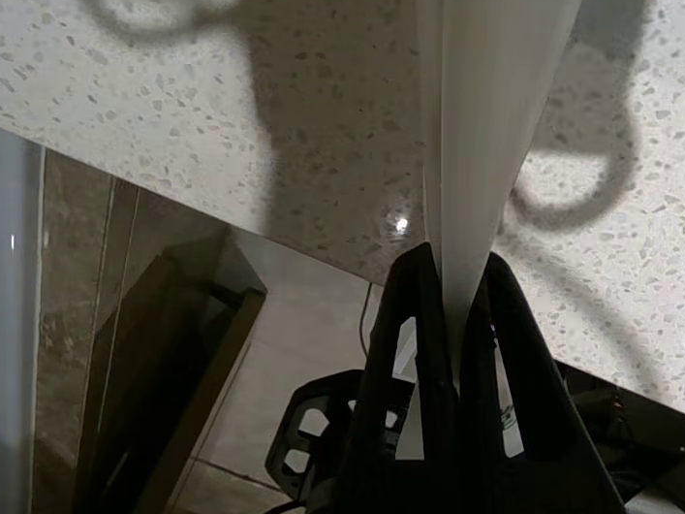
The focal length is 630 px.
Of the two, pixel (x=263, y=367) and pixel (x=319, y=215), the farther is pixel (x=263, y=367).
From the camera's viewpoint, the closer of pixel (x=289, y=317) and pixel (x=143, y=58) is pixel (x=143, y=58).
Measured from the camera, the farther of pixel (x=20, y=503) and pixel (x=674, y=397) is pixel (x=20, y=503).
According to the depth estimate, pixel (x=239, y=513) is 76 inches from the camera.
